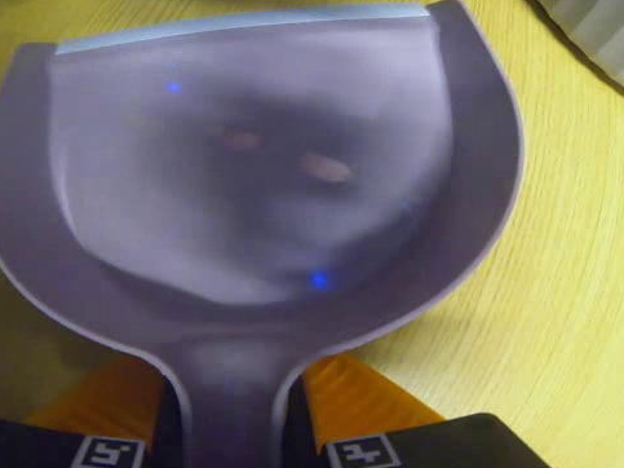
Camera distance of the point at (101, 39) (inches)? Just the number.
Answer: 6.0
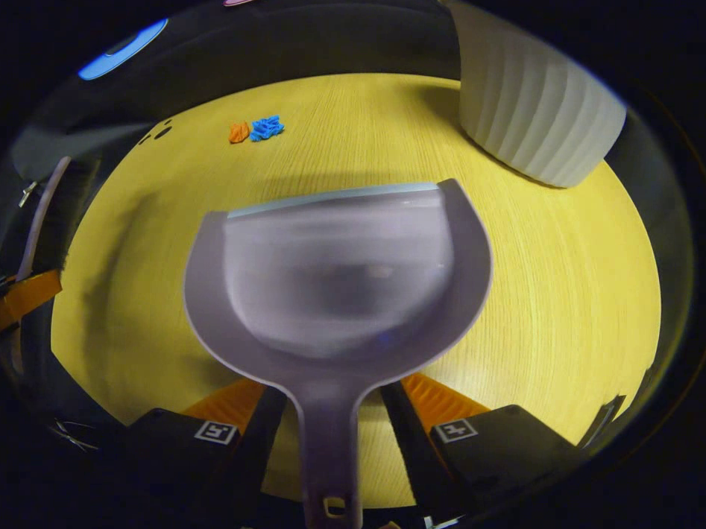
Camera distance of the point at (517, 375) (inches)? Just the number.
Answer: 4.9
